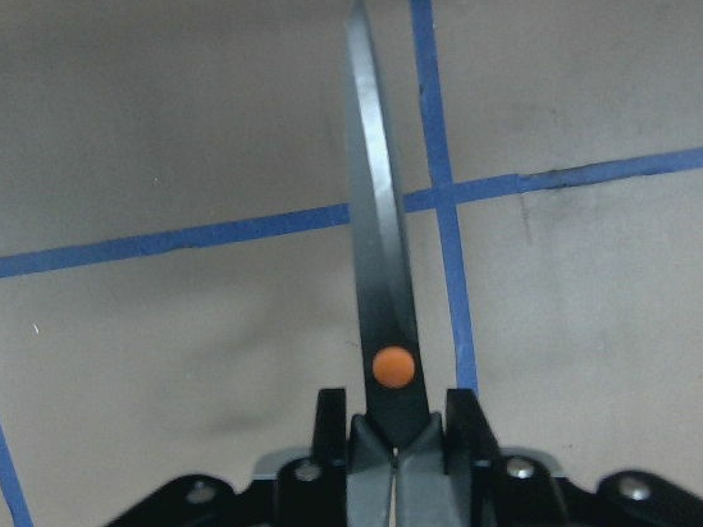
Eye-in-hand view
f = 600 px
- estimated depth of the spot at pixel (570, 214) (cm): 29.7
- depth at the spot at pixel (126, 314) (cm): 29.1
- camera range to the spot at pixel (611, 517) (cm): 10.1
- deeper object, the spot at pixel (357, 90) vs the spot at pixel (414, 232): spot at pixel (414, 232)
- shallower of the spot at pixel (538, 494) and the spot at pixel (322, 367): spot at pixel (538, 494)
